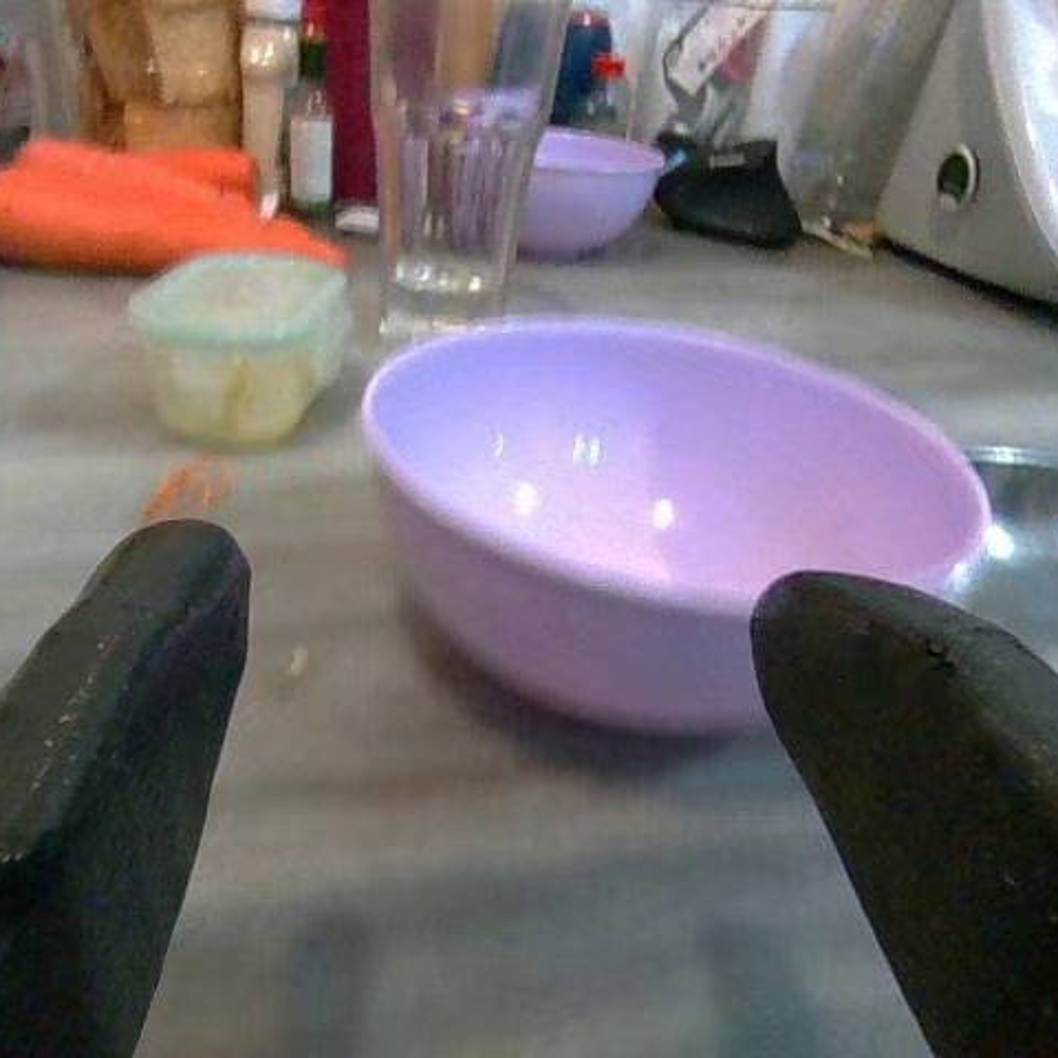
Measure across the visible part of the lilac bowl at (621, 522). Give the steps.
Real size ≈ 11.2 cm
Opposite edges: (383, 483), (946, 576)
Size in pixels = √((946 - 383)² + (576 - 483)²) = 571 px
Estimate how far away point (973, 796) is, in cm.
6.8
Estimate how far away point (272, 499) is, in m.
0.288
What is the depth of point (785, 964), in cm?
16.5
